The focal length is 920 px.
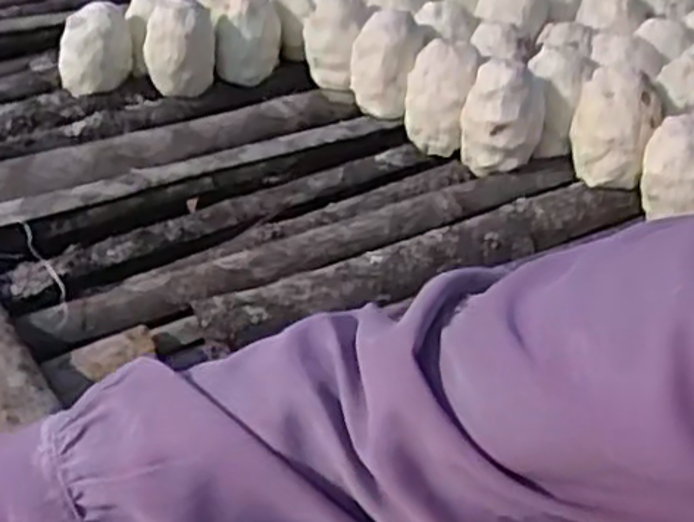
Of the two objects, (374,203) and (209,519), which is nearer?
(209,519)

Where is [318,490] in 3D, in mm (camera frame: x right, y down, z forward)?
(-11, 89, 358)

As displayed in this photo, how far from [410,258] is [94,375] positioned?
10.82 inches

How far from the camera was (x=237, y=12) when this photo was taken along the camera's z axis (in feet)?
3.23

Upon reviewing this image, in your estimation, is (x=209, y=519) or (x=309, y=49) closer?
(x=209, y=519)

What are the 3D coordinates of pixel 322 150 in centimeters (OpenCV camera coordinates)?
(-2.4, -11.0, 90.9)

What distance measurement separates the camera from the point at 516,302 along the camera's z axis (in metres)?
0.31

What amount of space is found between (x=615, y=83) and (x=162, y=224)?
1.415 feet

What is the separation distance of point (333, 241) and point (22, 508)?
47.4 cm

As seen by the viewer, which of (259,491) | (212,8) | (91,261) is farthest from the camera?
(212,8)

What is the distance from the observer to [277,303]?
740 mm

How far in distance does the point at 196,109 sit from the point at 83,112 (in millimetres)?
119

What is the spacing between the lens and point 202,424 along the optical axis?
35.5cm

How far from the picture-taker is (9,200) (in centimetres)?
79.3

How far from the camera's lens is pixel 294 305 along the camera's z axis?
0.74 m

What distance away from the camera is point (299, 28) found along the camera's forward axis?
1020mm

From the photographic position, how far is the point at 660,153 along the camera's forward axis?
800 millimetres

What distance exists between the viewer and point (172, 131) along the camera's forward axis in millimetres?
895

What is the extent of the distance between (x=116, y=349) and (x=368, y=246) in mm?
236

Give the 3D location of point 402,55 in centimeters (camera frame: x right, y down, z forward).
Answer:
(5.6, -20.8, 92.0)

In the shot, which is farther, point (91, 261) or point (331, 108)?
point (331, 108)

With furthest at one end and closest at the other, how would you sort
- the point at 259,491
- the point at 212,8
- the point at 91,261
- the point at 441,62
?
the point at 212,8 → the point at 441,62 → the point at 91,261 → the point at 259,491

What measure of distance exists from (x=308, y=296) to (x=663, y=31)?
1.614 feet
